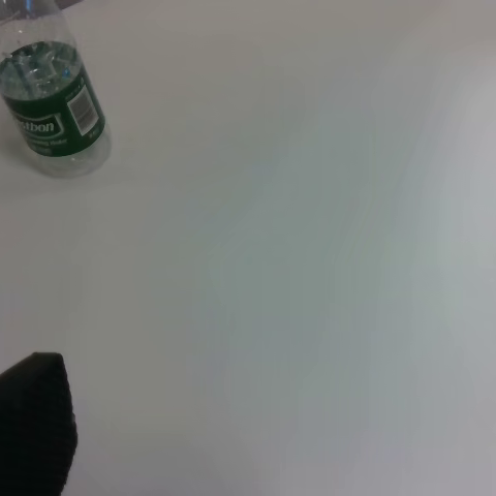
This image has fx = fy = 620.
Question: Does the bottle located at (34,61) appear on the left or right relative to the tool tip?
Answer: left

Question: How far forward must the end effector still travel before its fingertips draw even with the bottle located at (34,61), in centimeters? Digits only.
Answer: 31.1

